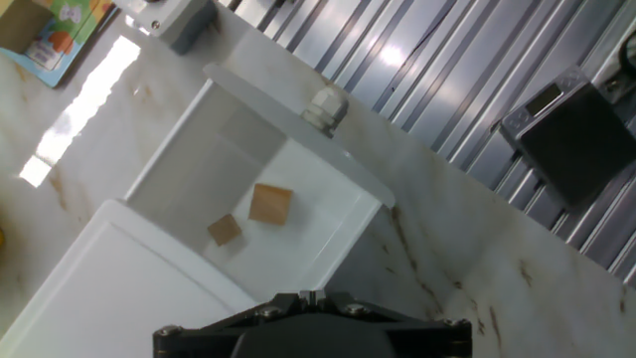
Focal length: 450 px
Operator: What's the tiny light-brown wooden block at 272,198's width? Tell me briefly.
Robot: Looks like 3.0 cm.
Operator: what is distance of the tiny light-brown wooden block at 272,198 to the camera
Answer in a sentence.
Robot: Its depth is about 36.8 cm.
